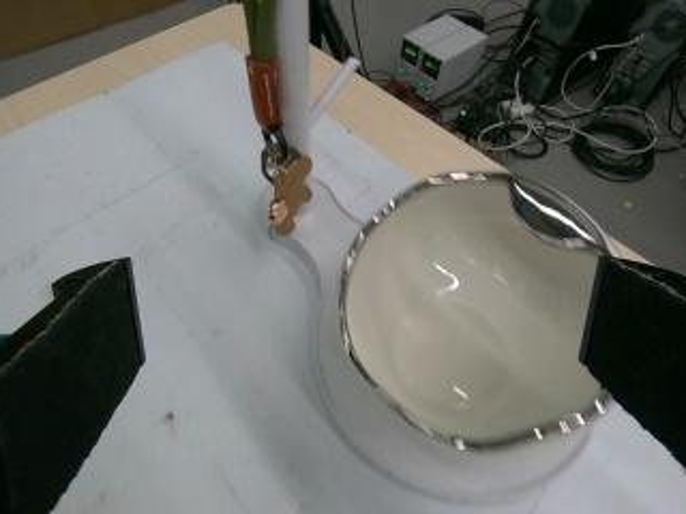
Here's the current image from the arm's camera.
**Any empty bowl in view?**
yes

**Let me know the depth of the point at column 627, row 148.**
approx. 1346 millimeters

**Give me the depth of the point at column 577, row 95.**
approx. 1458 millimeters

